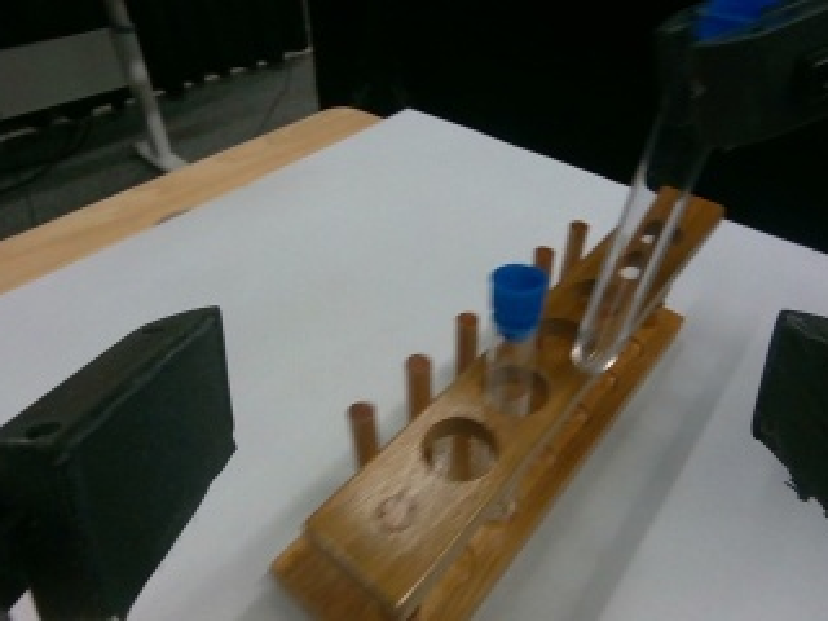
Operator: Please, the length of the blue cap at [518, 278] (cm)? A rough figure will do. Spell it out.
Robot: two centimetres
